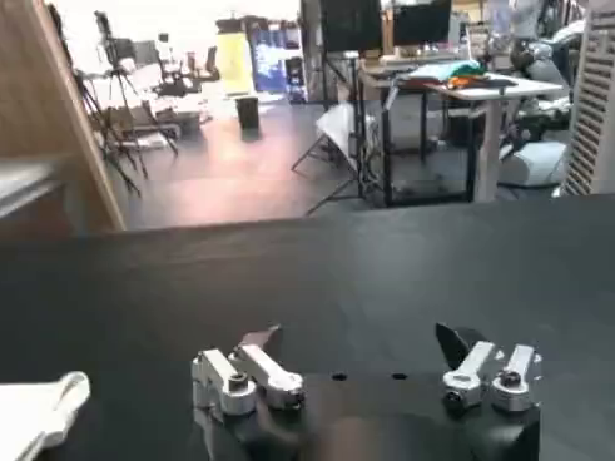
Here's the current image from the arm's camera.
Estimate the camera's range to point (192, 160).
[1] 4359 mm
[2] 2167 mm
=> 1
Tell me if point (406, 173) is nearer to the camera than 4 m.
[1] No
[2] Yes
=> 2
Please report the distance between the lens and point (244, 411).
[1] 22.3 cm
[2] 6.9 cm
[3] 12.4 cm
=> 3
